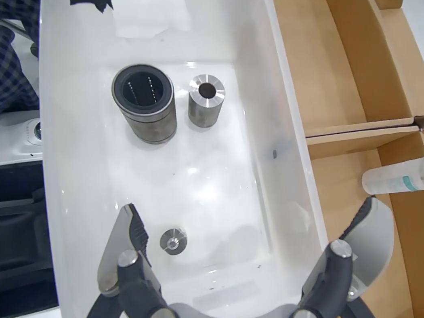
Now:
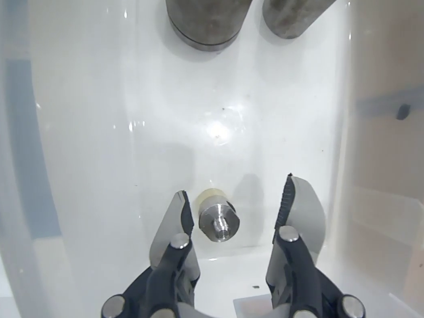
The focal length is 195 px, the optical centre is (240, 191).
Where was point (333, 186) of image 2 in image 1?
[263, 209]
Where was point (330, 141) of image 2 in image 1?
[252, 180]
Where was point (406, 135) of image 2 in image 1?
[280, 166]
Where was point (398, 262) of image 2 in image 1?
[302, 245]
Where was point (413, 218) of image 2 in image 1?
[297, 213]
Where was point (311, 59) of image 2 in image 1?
[226, 134]
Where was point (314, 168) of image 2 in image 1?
[245, 200]
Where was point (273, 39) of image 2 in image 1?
[198, 129]
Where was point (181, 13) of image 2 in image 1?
[137, 131]
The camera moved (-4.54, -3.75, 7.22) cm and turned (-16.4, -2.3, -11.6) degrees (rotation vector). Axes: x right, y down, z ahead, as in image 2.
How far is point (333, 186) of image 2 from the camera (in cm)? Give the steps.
In image 1: (263, 209)
Lens distortion: small
With the camera's turn undone = (263, 209) rotated by (16.4, 2.3, 11.6) degrees = (273, 158)
Parallax in x = 273 - 333 = -60 px
Pixels from centre = 273 - 240 = 33 px
Depth = (focal length × move right - pixels from centre × move ahead) / parallax = (195 × (-4.54) - 33 × 7.22) / (-60) = (-885.3 - 238.26) / (-60) = -1123.56 / (-60) = 18.7 cm
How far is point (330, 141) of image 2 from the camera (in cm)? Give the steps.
In image 1: (252, 180)
Lens distortion: small
With the camera's turn undone = (252, 180) rotated by (16.4, 2.3, 11.6) degrees = (269, 125)
Parallax in x = 269 - 330 = -61 px
Pixels from centre = 269 - 240 = 29 px
Depth = (focal length × move right - pixels from centre × move ahead) / parallax = (195 × (-4.54) - 29 × 7.22) / (-61) = (-885.3 - 209.38) / (-61) = -1094.68 / (-61) = 17.9 cm
